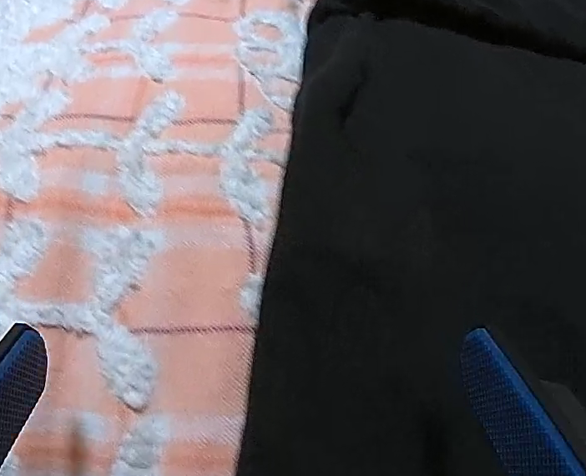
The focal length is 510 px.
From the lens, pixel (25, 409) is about 97 mm away.
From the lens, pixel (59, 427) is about 127 mm away.
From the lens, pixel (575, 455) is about 70 mm away.
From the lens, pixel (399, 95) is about 194 mm away.
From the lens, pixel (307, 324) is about 137 mm away.
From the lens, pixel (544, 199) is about 178 mm away.
